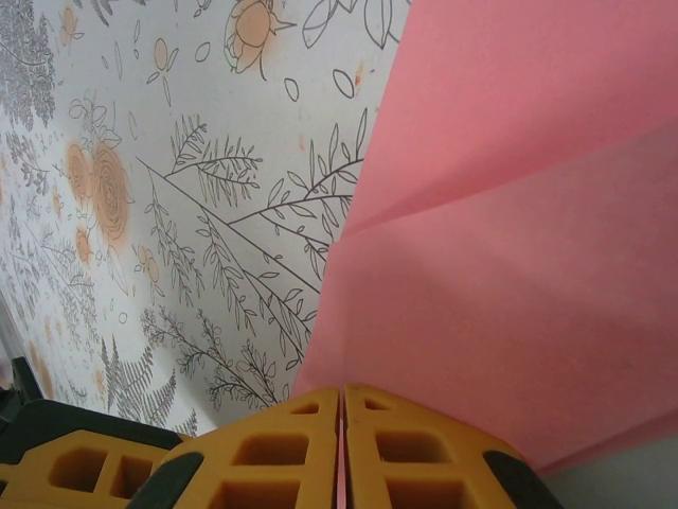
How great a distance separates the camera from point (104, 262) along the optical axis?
20.1 cm

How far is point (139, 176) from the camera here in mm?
157

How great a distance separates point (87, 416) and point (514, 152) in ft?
0.376

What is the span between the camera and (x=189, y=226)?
0.136m

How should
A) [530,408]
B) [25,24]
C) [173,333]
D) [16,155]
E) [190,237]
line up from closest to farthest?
[530,408]
[190,237]
[173,333]
[25,24]
[16,155]

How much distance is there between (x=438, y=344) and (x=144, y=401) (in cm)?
16.9

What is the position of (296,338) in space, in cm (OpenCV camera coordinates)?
(-1.1, 2.2, 10.7)

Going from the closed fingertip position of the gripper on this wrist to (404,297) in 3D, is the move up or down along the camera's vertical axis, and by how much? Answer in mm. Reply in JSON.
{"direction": "up", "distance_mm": 26}

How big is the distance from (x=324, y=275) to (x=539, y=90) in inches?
2.20

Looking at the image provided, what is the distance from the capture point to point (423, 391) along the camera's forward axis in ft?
0.259

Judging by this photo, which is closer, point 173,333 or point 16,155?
point 173,333

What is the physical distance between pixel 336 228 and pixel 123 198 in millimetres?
121

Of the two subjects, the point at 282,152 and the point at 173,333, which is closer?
the point at 282,152

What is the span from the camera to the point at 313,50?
8.7cm

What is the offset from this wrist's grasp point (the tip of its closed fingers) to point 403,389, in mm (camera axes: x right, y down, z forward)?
(12, -7, -11)

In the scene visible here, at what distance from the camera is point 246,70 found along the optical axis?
10.3 centimetres

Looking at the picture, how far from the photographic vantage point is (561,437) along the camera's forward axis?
63mm

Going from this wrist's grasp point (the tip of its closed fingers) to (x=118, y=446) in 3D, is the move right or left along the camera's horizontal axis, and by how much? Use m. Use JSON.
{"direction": "left", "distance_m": 0.055}

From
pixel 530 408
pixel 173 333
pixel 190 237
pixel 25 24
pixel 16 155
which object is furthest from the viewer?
pixel 16 155

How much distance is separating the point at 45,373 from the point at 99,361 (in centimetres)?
17.5

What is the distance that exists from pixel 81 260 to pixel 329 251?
196mm

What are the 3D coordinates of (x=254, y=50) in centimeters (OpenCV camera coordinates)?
(-2.1, -4.9, 10.0)

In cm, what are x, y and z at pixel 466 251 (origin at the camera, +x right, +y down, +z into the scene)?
(2.0, 0.0, 6.7)

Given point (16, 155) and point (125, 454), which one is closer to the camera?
point (125, 454)

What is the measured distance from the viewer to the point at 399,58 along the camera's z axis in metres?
0.073

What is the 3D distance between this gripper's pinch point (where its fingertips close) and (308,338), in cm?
1.8

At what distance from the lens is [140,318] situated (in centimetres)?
18.0
